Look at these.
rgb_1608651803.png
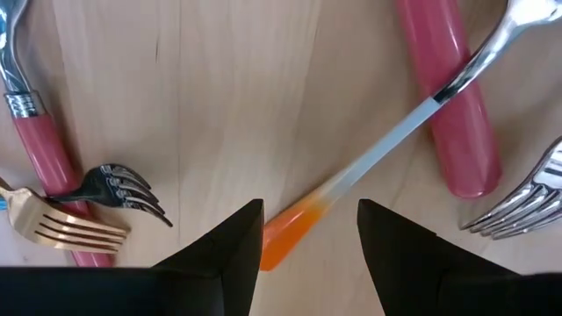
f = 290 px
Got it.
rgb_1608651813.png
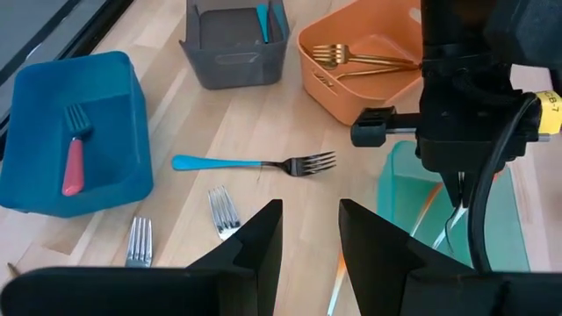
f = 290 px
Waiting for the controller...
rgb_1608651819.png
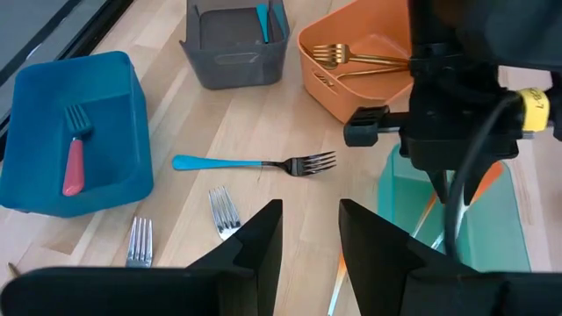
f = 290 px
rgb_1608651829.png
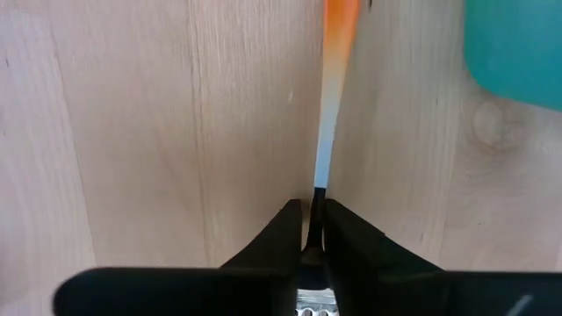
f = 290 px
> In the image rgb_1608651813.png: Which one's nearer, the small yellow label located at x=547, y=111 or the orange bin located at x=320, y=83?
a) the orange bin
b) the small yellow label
b
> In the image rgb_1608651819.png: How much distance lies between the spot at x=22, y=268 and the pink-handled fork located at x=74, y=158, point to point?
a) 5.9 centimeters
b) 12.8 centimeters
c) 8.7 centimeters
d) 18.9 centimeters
b
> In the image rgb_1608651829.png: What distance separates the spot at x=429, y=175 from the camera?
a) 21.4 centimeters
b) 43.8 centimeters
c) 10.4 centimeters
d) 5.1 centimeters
c
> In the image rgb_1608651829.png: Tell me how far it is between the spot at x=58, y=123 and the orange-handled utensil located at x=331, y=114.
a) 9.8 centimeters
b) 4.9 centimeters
a
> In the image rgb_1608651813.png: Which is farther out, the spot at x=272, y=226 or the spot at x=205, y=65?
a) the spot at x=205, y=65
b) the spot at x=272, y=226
a
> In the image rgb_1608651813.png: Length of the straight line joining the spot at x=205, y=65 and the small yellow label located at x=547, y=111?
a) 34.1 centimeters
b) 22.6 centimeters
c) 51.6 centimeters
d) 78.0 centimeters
a
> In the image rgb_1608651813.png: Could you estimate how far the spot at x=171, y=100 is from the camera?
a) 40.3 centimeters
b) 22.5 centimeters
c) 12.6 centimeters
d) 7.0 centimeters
a
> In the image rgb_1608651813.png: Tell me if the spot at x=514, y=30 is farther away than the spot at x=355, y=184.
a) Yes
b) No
b
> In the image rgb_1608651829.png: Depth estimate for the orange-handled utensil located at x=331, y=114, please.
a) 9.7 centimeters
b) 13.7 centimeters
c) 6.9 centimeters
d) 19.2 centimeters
a
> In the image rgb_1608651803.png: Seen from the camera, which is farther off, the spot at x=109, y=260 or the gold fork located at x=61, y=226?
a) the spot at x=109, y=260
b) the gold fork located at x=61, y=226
a
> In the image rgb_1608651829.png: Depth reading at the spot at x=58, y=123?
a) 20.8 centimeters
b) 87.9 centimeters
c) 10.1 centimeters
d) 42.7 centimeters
c
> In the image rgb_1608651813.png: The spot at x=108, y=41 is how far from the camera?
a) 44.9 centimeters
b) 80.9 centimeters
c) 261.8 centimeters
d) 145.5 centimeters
a
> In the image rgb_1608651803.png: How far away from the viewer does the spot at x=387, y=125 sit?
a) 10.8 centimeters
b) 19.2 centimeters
a
